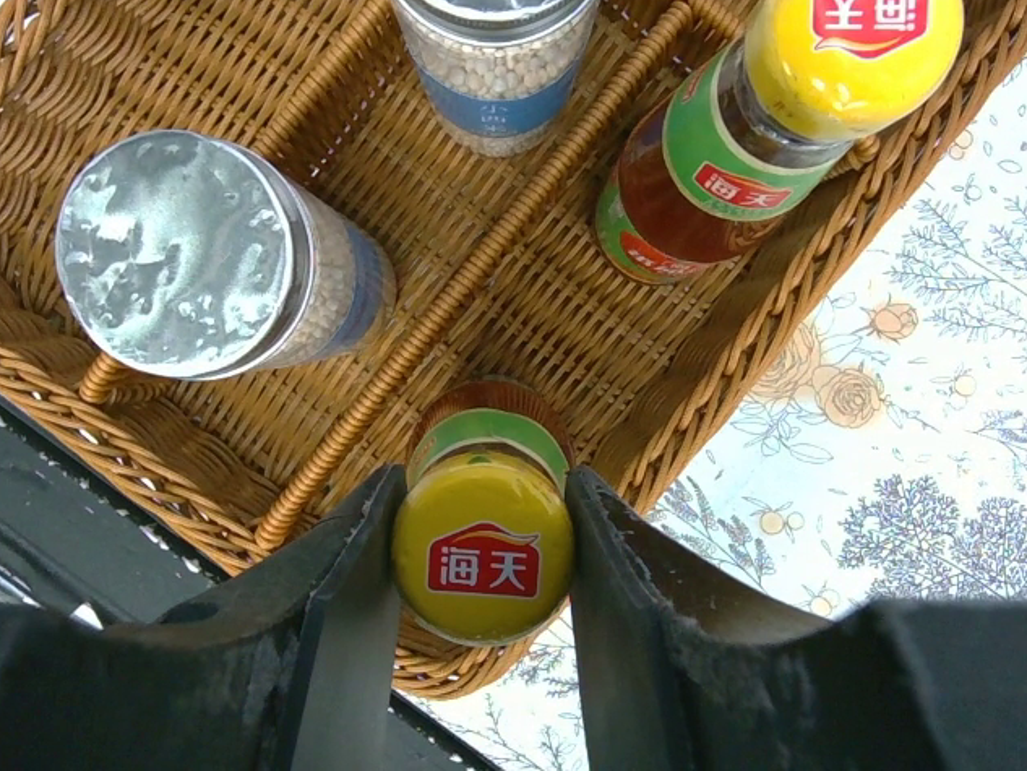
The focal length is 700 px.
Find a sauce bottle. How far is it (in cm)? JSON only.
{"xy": [842, 55], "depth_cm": 11.4}
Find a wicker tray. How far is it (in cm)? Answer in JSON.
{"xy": [273, 68], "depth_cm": 30.1}
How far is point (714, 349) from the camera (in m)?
0.266
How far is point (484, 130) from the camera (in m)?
0.251
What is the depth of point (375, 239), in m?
0.298
